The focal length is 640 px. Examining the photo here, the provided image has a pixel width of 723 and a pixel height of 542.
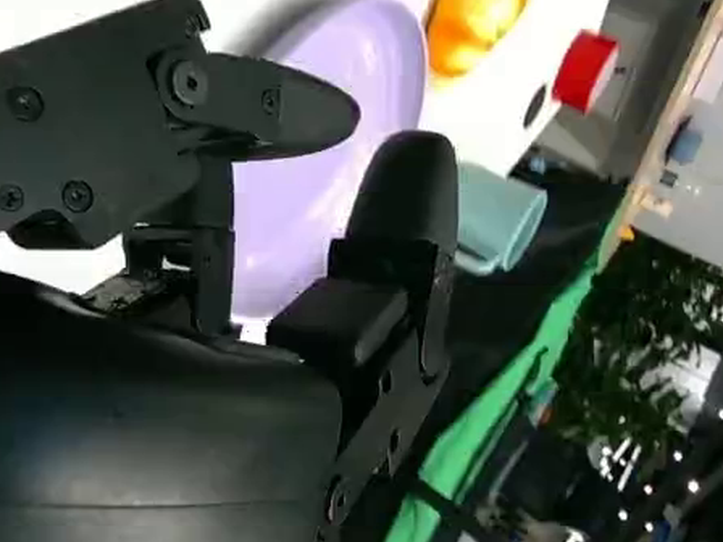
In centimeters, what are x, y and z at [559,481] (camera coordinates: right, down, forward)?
(99.1, 105.8, 322.1)

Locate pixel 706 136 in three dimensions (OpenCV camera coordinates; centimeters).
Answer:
(135.0, -53.1, 246.9)

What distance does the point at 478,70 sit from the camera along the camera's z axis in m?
0.551

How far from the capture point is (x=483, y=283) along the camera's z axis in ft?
3.613

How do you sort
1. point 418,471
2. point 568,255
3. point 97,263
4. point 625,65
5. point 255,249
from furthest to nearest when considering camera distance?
1. point 625,65
2. point 568,255
3. point 418,471
4. point 255,249
5. point 97,263

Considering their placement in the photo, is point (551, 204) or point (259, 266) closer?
point (259, 266)

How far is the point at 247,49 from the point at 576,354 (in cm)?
463.7

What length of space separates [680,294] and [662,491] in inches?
61.44

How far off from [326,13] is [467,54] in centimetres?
17.3

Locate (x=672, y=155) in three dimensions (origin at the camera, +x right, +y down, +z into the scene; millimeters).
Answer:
(1214, -454, 2467)

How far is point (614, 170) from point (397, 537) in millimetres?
1974

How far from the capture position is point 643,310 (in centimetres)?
439.3

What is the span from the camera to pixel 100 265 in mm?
256

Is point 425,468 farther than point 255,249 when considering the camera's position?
Yes

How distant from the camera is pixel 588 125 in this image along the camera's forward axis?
2.432m

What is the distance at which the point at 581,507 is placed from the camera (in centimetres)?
336.0

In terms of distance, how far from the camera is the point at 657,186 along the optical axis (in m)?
2.727

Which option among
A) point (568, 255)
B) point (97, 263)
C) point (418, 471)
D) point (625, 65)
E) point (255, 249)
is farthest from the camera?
point (625, 65)

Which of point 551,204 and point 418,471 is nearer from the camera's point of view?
point 418,471

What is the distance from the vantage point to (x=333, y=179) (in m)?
0.407

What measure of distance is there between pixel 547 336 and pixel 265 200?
92.3 centimetres

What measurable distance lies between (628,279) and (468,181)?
418.8 cm

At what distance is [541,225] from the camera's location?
1195mm
